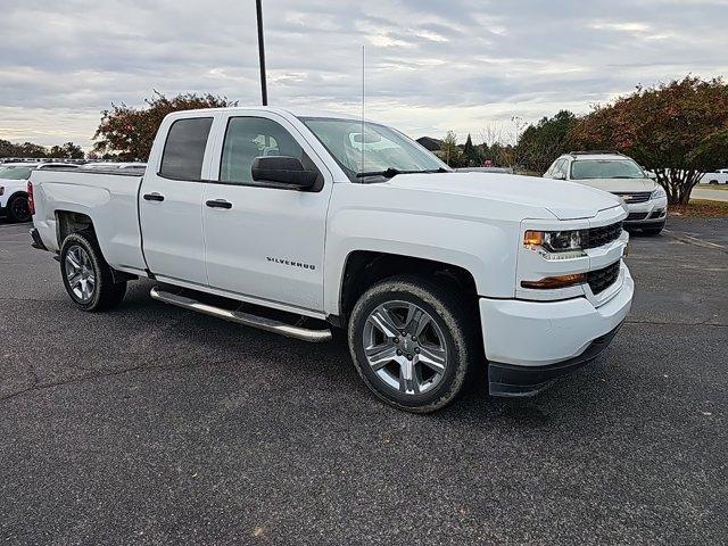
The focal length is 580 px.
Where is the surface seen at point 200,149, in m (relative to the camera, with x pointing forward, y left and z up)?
(4.62, 1.31, 0.99)

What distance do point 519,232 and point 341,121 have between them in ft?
6.77

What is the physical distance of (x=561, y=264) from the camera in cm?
308

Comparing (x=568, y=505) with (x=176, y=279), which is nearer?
(x=568, y=505)

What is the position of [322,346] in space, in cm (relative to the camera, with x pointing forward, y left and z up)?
(489, 35, -62)

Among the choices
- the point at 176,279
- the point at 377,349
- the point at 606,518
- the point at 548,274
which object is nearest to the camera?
the point at 606,518

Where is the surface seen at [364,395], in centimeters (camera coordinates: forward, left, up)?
(390, 0, -83)

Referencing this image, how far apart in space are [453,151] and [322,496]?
29.9 meters

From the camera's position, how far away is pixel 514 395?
3.25m

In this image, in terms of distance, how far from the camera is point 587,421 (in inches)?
138

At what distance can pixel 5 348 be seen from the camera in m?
4.86

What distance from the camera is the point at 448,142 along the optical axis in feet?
105

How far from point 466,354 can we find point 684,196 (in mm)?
17636

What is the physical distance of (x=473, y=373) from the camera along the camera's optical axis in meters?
3.44

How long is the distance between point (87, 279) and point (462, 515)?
472 centimetres

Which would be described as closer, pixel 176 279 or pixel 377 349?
pixel 377 349

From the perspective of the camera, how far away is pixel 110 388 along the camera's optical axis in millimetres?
4004

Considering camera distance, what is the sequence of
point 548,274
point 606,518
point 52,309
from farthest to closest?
point 52,309 → point 548,274 → point 606,518

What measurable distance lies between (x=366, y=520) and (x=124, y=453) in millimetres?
1441

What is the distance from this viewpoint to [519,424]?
3.47 meters

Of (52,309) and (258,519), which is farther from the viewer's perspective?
(52,309)

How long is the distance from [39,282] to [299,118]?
5120 millimetres

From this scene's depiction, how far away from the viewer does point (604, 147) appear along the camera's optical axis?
59.1ft
